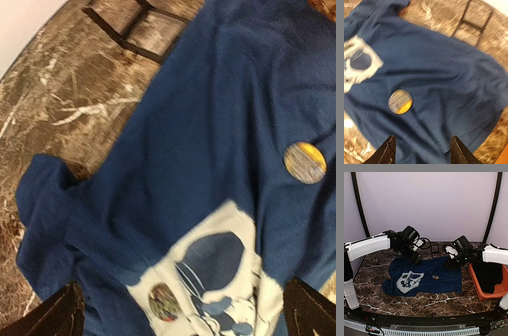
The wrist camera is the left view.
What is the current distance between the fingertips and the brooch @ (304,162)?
184 millimetres
